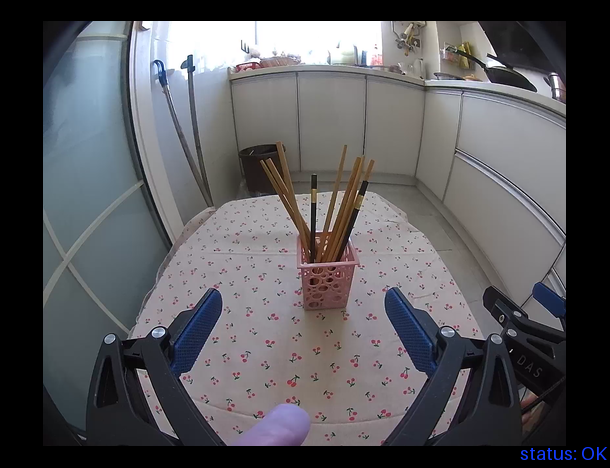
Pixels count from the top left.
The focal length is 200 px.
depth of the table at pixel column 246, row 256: 40.1 centimeters
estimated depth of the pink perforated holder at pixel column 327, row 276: 25.3 centimeters
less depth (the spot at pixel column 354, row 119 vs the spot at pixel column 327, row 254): the spot at pixel column 327, row 254
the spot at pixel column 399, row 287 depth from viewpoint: 32.4 centimeters
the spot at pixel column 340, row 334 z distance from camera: 26.2 centimeters
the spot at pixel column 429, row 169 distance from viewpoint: 102.6 centimeters
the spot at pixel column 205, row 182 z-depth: 67.7 centimeters
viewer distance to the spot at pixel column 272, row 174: 27.0 centimeters
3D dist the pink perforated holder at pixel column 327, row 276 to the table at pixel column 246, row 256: 21.0 centimeters
